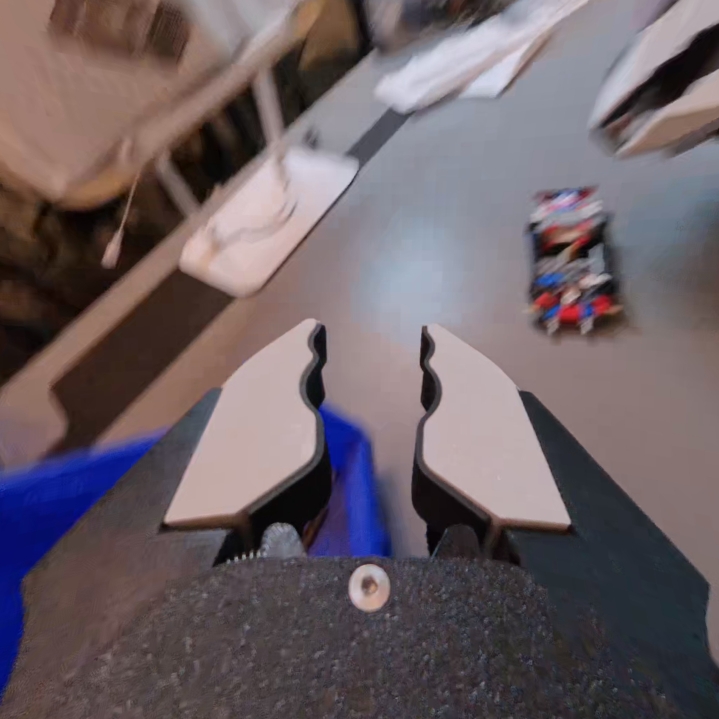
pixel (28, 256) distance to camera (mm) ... 2232
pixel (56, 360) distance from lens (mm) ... 454
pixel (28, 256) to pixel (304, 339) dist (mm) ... 3005
